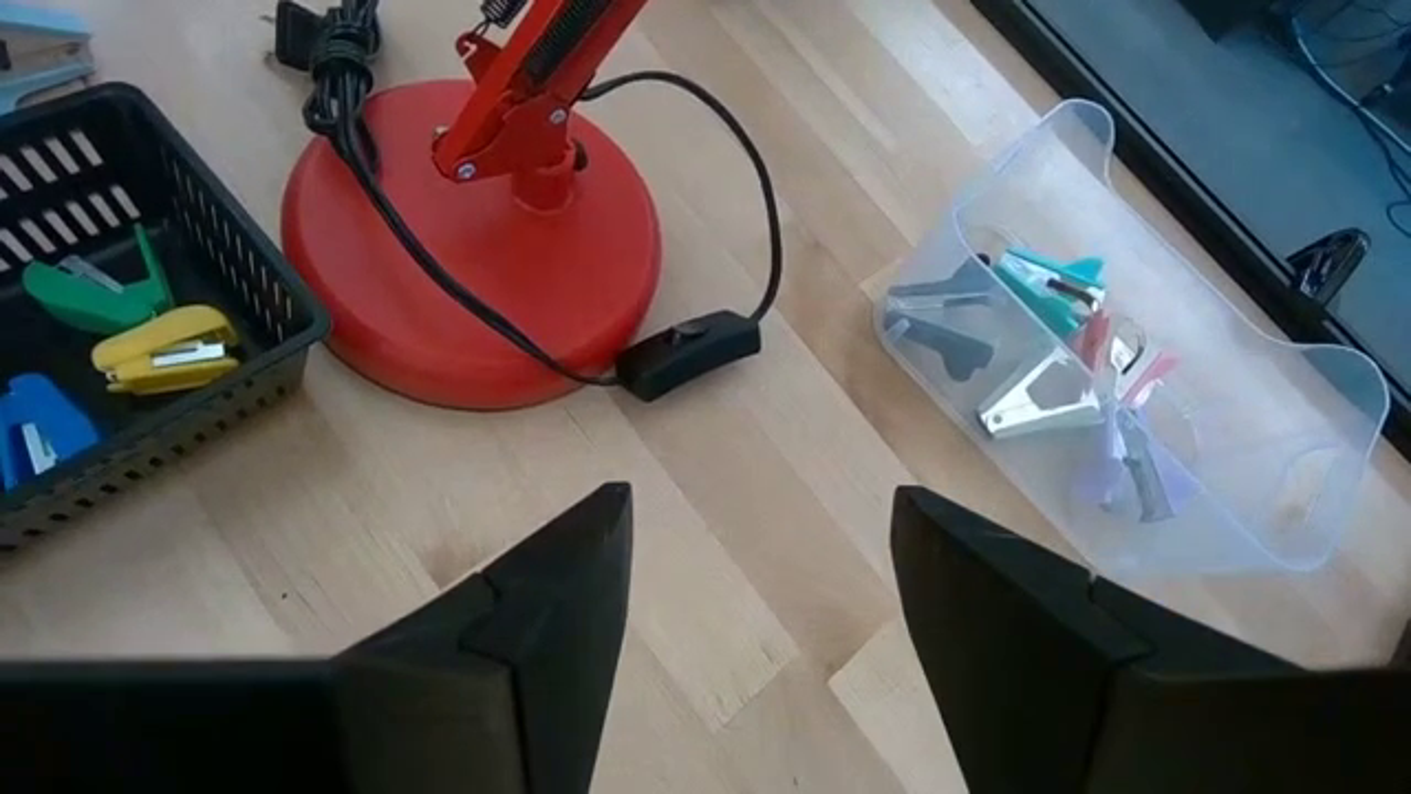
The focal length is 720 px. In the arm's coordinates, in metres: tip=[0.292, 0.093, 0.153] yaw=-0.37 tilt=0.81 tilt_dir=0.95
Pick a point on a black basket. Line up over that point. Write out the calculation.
Black basket: at (104, 173)
Spot straight below the gripper: (612, 631)
Offset right in the picture ≈ -0.188 m
Offset up in the picture ≈ 0.139 m
Picture right, in the arm's axes = (cos(yaw), sin(yaw)) = (cos(-0.37), sin(-0.37)) = (0.932, -0.362)
Picture up, in the arm's axes = (-sin(yaw), cos(yaw)) = (0.362, 0.932)
Move = offset right · picture right + offset up · picture up = -0.188 · (0.932, -0.362) + 0.139 · (0.362, 0.932) = (-0.125, 0.198) m
Goal = tip + move = (0.292, 0.093) + (-0.125, 0.198) = (0.167, 0.291) m
Distance to move = √((-0.125)² + 0.198²) = 0.234 m
Lined up before moving (within 0.02 m)? 0.234 ≥ 0.02, so no
